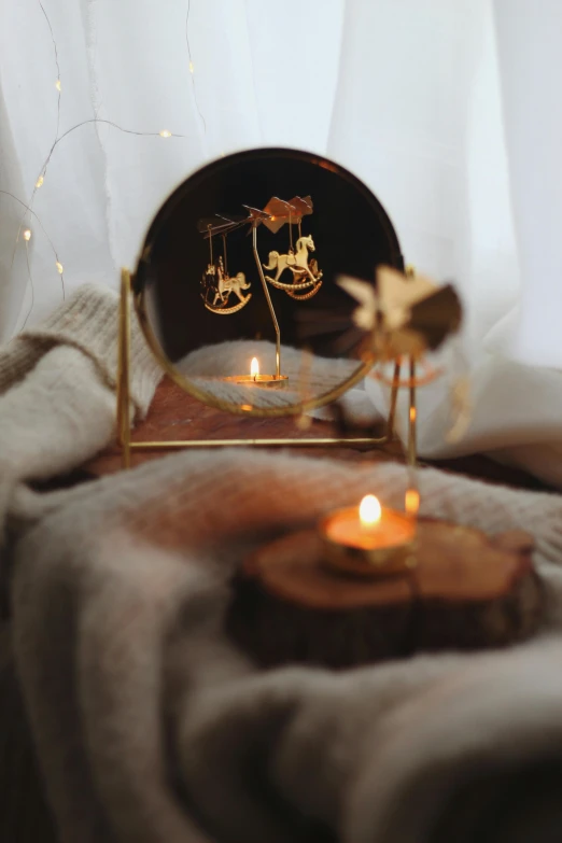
farther object (the gold metal stand | the wooden slice coaster):
the gold metal stand
bigger one among the wooden slice coaster and the gold metal stand:
the gold metal stand
the tealight candle seen at (x=368, y=539)_width:
4 cm
